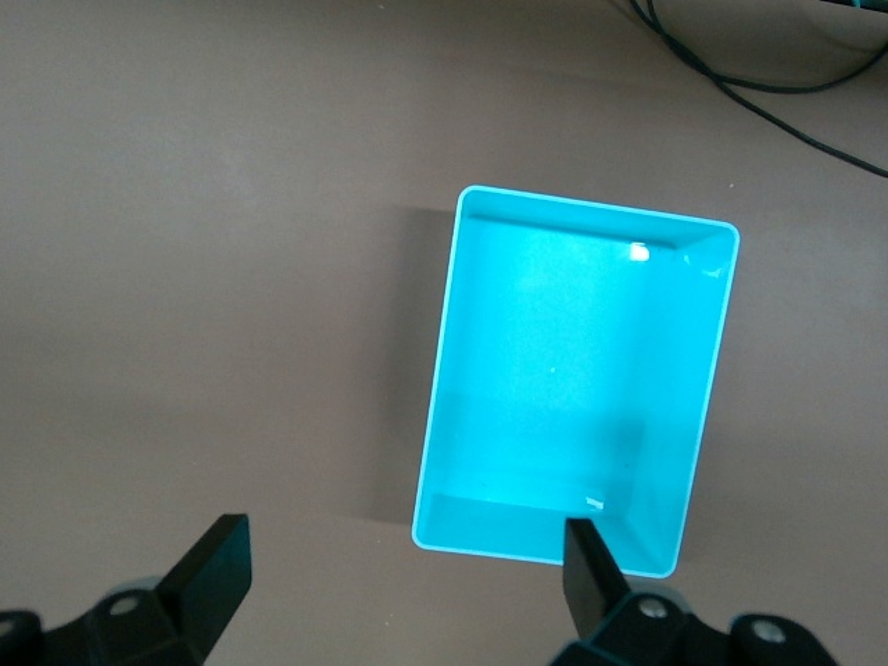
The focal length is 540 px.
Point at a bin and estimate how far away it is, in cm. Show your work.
Location: (572, 380)
Opposite edges: (437, 365), (707, 403)
Span in pixels = √((707 − 437)² + (403 − 365)²) = 273 px
True span ≈ 25.8 cm
Depth = focal length × true span ÷ span in pixels = 540 × 25.8 ÷ 273 = 51.0 cm
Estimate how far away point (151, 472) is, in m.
0.57
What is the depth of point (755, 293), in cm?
55.9
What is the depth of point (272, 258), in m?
0.55
